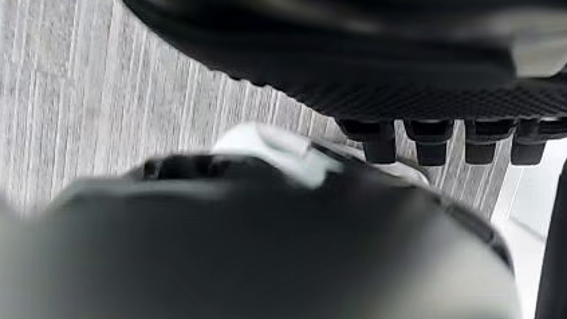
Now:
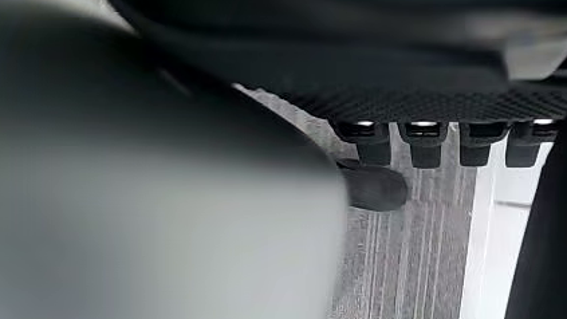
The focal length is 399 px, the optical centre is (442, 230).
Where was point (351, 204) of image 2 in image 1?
hidden
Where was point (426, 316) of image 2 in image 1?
hidden
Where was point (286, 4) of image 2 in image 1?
on the gripper
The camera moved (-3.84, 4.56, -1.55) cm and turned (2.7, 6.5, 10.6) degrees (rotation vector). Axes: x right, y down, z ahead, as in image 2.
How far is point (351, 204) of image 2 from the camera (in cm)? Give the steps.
Match in image 1: hidden, so can't triangulate
Estimated depth ≈ 61.2 cm
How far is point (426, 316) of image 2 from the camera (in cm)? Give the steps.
Match in image 1: hidden, so can't triangulate
Estimated depth ≈ 65.8 cm
